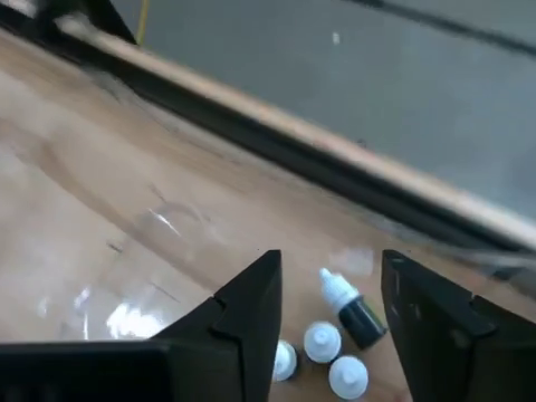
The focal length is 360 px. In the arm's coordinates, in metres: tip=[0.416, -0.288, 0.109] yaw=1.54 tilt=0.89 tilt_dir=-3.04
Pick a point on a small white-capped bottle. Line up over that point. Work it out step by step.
Small white-capped bottle: at (347, 373)
Spot straight below the gripper: (349, 326)
Offset right in the picture: about -0.001 m
Offset up in the picture: about -0.025 m
Picture right, in the arm's axes = (cos(yaw), sin(yaw)) = (cos(1.54), sin(1.54)) = (0.031, 1.000)
Picture up, in the arm's axes = (-sin(yaw), cos(yaw)) = (-1.000, 0.031)
Move = offset right * picture right + offset up * picture up = -0.001 * (0.031, 1.000) + (-0.025) * (-1.000, 0.031) = (0.025, -0.002) m
New position = tip + move = (0.416, -0.288) + (0.025, -0.002) = (0.441, -0.290) m
Distance to move = sqrt(0.025^2 + (-0.002)^2) = 0.025 m
Already lined up (within 0.02 m)? 0.025 >= 0.02, so no
